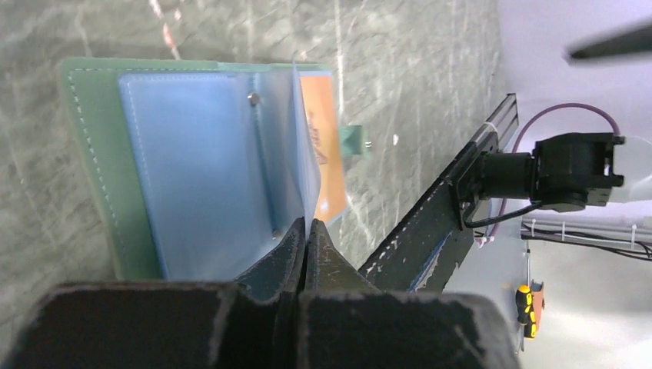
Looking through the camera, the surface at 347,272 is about 0.087 meters away.
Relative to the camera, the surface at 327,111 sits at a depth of 0.211 meters.
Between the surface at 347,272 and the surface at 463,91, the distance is 0.415 meters.
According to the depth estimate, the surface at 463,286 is 0.442 meters from the camera.
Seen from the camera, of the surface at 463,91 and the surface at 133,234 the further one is the surface at 463,91.
